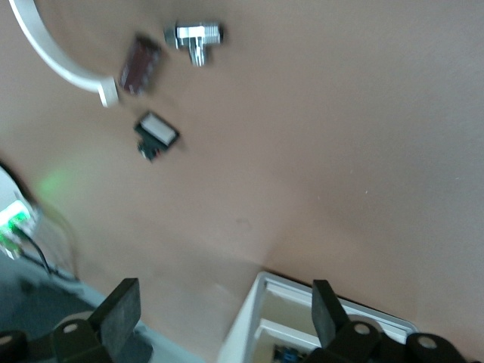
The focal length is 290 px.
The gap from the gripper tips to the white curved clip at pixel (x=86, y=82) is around 0.318 meters.
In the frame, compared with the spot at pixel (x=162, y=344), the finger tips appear higher.
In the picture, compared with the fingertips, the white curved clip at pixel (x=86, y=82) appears higher.
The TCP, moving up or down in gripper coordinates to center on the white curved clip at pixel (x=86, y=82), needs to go 0.168 meters up.
